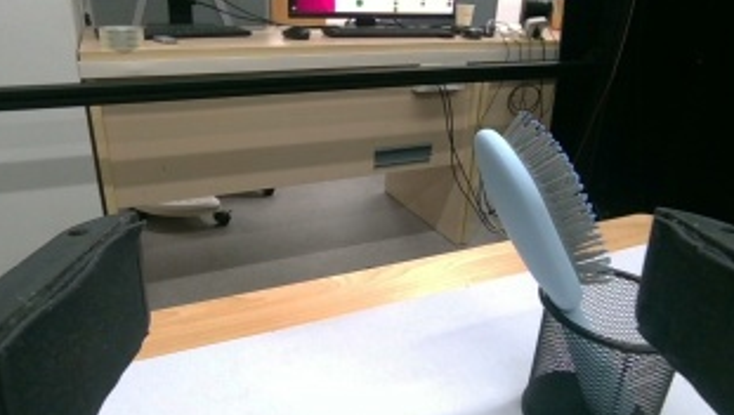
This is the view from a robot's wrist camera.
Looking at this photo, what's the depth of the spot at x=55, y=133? Approximately 1.19 metres.
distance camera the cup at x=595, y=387 Approximately 0.32 metres.
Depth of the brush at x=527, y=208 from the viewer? Approximately 0.26 metres.
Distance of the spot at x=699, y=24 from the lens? Approximately 1.40 metres.
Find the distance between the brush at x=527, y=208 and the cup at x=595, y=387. Approximately 0.13 metres.
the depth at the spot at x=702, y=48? Approximately 1.42 metres.
